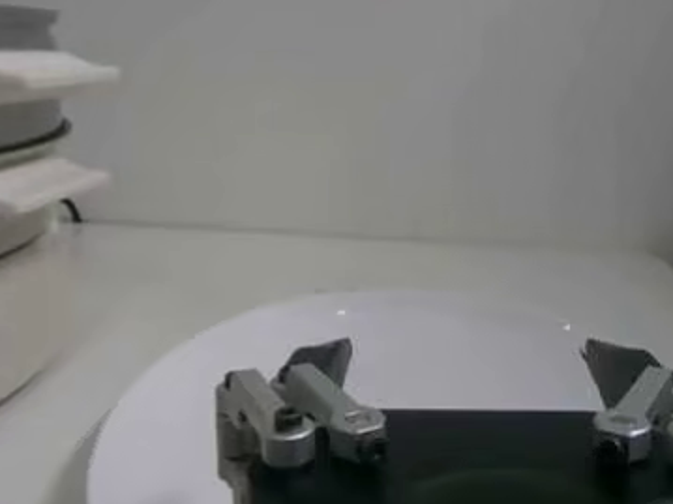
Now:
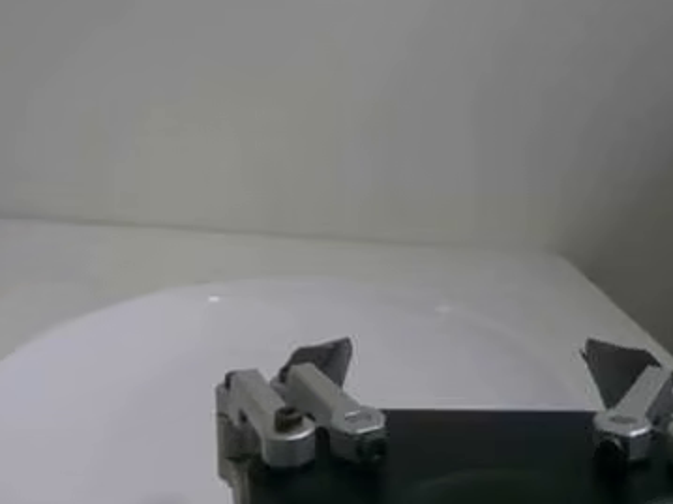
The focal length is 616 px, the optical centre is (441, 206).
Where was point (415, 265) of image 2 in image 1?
[508, 271]
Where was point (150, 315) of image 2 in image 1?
[262, 330]
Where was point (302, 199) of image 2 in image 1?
[394, 205]
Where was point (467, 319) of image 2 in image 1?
[572, 333]
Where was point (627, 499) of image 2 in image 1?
on the gripper
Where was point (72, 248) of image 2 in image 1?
[180, 258]
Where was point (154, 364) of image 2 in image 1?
hidden
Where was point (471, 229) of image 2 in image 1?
[563, 233]
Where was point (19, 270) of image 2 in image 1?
[136, 281]
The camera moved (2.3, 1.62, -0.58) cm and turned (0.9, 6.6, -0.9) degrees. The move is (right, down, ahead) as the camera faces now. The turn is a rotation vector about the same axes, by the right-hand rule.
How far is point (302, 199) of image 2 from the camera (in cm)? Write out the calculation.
Same point in image 1: (394, 205)
Lens distortion: small
With the camera's turn undone = (394, 205) rotated by (-0.9, -6.6, 0.9) degrees = (322, 213)
Parallax in x = 322 - 302 = 20 px
Pixels from centre = 322 - 441 = -119 px
Depth = (focal length * move right - pixels from centre * move ahead) / parallax = (616 * 2.3 - (-119) * (-0.58)) / 20 = (1416.8 - 69.02) / 20 = 1347.78 / 20 = 67.4 cm
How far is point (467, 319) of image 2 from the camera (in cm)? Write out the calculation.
Same point in image 1: (572, 333)
Lens distortion: small
With the camera's turn undone = (572, 333) rotated by (-0.9, -6.6, 0.9) degrees = (498, 342)
Parallax in x = 498 - 467 = 31 px
Pixels from centre = 498 - 441 = 57 px
Depth = (focal length * move right - pixels from centre * move ahead) / parallax = (616 * 2.3 - 57 * (-0.58)) / 31 = (1416.8 - (-33.06)) / 31 = 1449.86 / 31 = 46.8 cm
